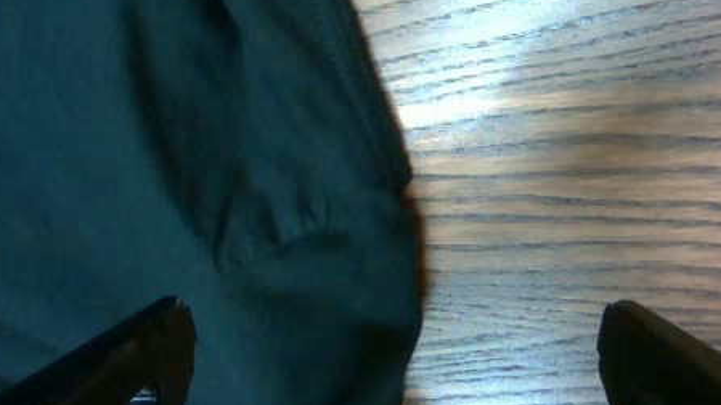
**Question:** Identify whether the black garment at pixel (145, 148) is left or right of the gripper in the image.
**Answer:** Left, no doubt.

**Question:** Estimate how much forward motion is left before the fingertips come level with the black garment at pixel (145, 148).
**Answer:** The black garment at pixel (145, 148) is 8.6 centimetres ahead.

